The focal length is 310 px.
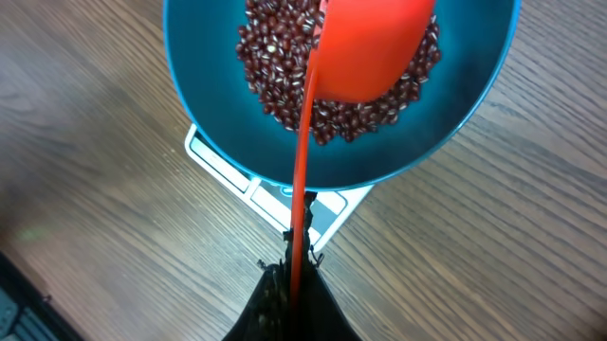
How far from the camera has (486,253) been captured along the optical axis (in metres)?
0.229

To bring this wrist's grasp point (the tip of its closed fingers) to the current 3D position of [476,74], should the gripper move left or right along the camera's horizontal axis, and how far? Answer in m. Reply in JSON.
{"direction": "right", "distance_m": 0.079}

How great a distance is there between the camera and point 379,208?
248 mm

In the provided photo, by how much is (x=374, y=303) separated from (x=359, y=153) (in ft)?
0.475

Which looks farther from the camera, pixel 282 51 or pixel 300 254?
pixel 282 51

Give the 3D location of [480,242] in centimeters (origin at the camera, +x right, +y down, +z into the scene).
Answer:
(13.4, 5.5, 22.8)

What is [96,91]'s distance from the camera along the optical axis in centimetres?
31.7

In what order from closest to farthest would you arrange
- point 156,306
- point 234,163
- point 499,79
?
point 234,163 → point 499,79 → point 156,306

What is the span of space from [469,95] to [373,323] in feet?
0.688

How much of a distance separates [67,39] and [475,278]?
44.5 centimetres

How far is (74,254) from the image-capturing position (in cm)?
36.3

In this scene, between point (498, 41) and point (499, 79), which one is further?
point (499, 79)

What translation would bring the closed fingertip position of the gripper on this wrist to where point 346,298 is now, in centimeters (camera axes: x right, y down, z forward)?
(4.0, 7.8, 17.2)

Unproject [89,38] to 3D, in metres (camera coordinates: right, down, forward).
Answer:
(-0.215, -0.133, 0.310)

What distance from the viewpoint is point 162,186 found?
309mm

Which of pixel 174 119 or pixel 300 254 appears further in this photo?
pixel 174 119

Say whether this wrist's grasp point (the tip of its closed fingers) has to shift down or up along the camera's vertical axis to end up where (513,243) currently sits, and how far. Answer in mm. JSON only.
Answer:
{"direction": "down", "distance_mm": 20}

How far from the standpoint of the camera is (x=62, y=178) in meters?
0.351

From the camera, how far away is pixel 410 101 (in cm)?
18.6

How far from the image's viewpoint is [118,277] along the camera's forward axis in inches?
13.65

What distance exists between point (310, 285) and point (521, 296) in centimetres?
22.8

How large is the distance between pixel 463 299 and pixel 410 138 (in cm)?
15.5

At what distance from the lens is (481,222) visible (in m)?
0.226

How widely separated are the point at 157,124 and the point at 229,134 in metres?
0.159

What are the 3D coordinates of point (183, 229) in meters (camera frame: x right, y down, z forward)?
(-0.118, 0.061, 0.309)

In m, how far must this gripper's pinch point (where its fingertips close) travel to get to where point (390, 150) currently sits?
0.101

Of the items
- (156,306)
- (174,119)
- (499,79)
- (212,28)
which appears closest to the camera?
(212,28)
